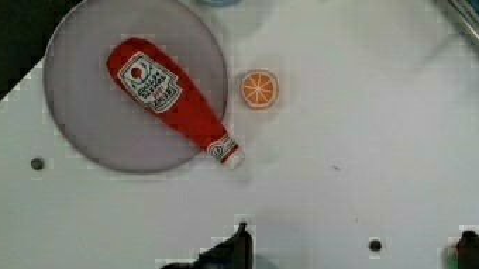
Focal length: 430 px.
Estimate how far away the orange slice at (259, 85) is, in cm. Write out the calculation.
Actual span: about 4.9 cm
Endpoints: (259, 71), (259, 109)
Span in the image = 109 - 71 = 38 px
Distance from the camera = focal length * actual span / span in the image = 430 * 4.9 / 38 = 55.4 cm
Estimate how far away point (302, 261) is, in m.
0.581
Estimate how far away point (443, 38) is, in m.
0.591
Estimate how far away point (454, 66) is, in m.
0.592
